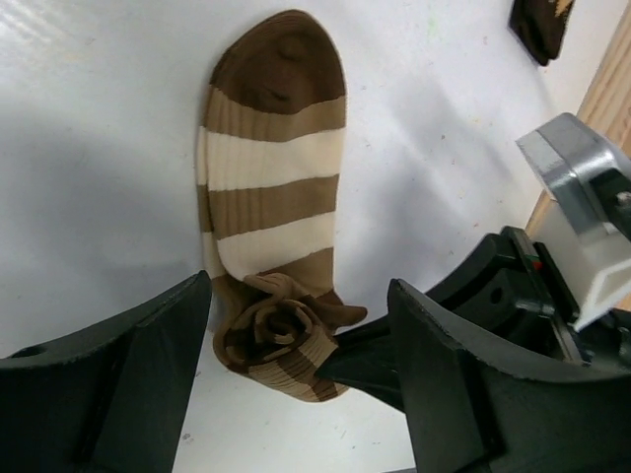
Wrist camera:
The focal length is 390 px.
If the gripper moves 3.2 centimeters forward, will its fingertips undershoot the striped sock seen at (x=271, y=197)? Yes or no?
yes
Which lateral direction decreases the gripper's distance from the small roll seen at (x=276, y=340)?
left
To reach the small roll seen at (x=276, y=340) in this image, which way should the striped sock seen at (x=271, y=197) go vertically?
down
State whether the fingertips appear to the right or left of the striped sock seen at (x=271, y=197) in the image.
right
